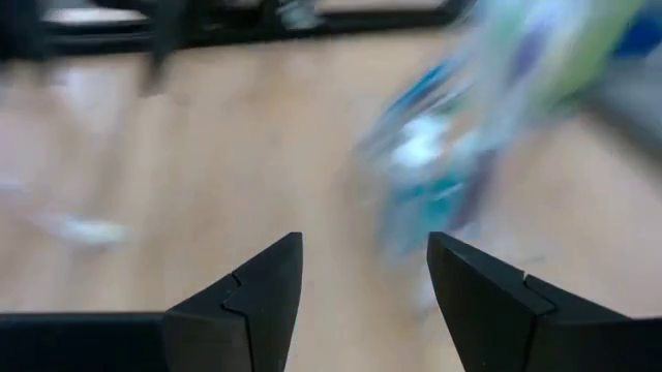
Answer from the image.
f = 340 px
Compute the depth of the spot at (591, 239) in camera coordinates. Give it in centimeters.
28.2 centimeters
From this vantage point, how far off is the spot at (238, 146)? Give it in centimeters.
35.3 centimeters
Estimate the distance between the camera and the spot at (284, 209). Give it in centimeters.
29.6 centimeters
Could you estimate how far the spot at (609, 121) is from the camera? Give it in centimeters.
38.5 centimeters
Can you tell how far the spot at (185, 272) is from the camera? Give it in centimeters.
25.2 centimeters
How far from the camera would you say the spot at (361, 150) is? Give it in centimeters.
35.4 centimeters
In this picture, how far from the camera is the spot at (576, 54)? Give it in centimeters.
32.3 centimeters
Give an estimate of the distance between the spot at (185, 272) and the spot at (576, 54). Give it in centimeters.
40.6 centimeters
